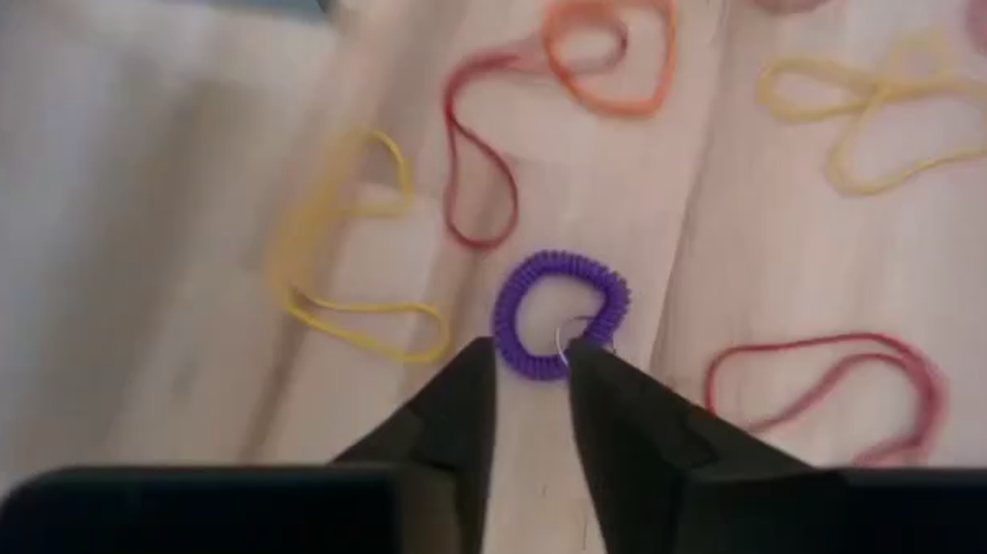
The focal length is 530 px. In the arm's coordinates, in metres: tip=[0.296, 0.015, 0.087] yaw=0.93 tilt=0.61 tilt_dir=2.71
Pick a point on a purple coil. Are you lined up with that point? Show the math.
Purple coil: at (541, 367)
Going straight down, the gripper lands at: (551, 385)
Offset right in the picture: about -0.003 m
Offset up in the picture: about 0.006 m
Picture right, in the arm's axes = (cos(yaw), sin(yaw)) = (cos(0.93), sin(0.93)) = (0.598, 0.802)
Picture up, in the arm's axes = (-sin(yaw), cos(yaw)) = (-0.802, 0.598)
Move = offset right * picture right + offset up * picture up = -0.003 * (0.598, 0.802) + 0.006 * (-0.802, 0.598) = (-0.007, 0.001) m
Goal = tip + move = (0.296, 0.015) + (-0.007, 0.001) = (0.289, 0.016) m
Length of the move = sqrt((-0.007)^2 + 0.001^2) = 0.007 m
Lined up (within 0.02 m)? 0.007 < 0.02, so yes
